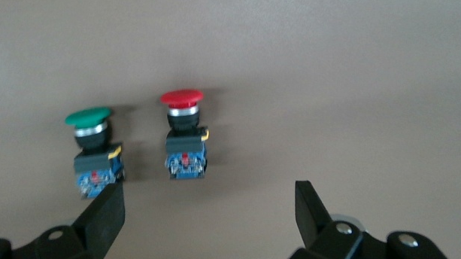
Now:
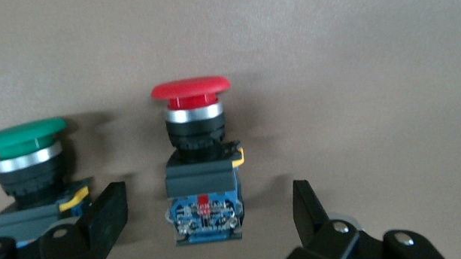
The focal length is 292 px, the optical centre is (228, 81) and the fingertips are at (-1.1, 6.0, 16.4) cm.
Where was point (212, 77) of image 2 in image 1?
[194, 91]
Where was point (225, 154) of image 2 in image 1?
[198, 133]
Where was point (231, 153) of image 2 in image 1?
[201, 133]
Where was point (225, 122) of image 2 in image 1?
[199, 116]
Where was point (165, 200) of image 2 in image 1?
[163, 156]
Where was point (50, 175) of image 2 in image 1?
[102, 139]
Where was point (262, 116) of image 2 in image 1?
[221, 113]
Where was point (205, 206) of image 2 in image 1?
[186, 159]
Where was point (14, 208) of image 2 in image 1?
[82, 155]
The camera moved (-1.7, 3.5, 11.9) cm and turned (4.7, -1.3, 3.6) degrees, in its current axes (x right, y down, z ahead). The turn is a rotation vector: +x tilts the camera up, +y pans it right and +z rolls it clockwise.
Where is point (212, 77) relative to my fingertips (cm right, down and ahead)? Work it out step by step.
In image 1: (194, 91)
Lens distortion: small
Corrected for the turn = (194, 91) rotated by (-4.7, 1.3, -3.6) degrees = (202, 117)
Disparity in y = 117 − 77 = 40 px
Pixels from centre = 117 − 81 = 36 px
Depth = (focal length × move down − pixels from centre × move ahead) ÷ disparity = (292 × 3.5 − 36 × 11.9) ÷ 40 = (1022 − 428.4) ÷ 40 = 593.6 ÷ 40 = 14.8 cm
Right of the camera = (x − centre x) × depth ÷ focal length = (212 − 228) × 14.8 ÷ 292 = -0.8 cm
Down from the camera = (y − centre y) × depth ÷ focal length = (77 − 81) × 14.8 ÷ 292 = -0.2 cm
Offset = (right, down, depth) − fingertips = (-0.8, -0.2, 14.8) − (-1.1, 6.0, 16.4) = (0.3, -6.2, -1.6) cm
Would the fingertips close on that exact spot? no
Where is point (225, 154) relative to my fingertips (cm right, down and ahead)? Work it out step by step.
In image 1: (198, 133)
Lens distortion: small
Corrected for the turn = (198, 133) rotated by (-4.7, 1.3, -3.6) degrees = (208, 160)
Disparity in x = 208 − 225 = -17 px
Pixels from centre = 208 − 228 = -20 px
Depth = (focal length × move right − pixels from centre × move ahead) ÷ disparity = (292 × (-1.7) − (-20) × 11.9) ÷ (-17) = (-496.4 − (-238)) ÷ (-17) = -258.4 ÷ (-17) = 15.2 cm
Right of the camera = (x − centre x) × depth ÷ focal length = (225 − 228) × 15.2 ÷ 292 = -0.2 cm
Down from the camera = (y − centre y) × depth ÷ focal length = (154 − 81) × 15.2 ÷ 292 = 3.8 cm
Offset = (right, down, depth) − fingertips = (-0.2, 3.8, 15.2) − (-1.1, 6.0, 16.4) = (0.9, -2.2, -1.2) cm
Would the fingertips close on that exact spot? no
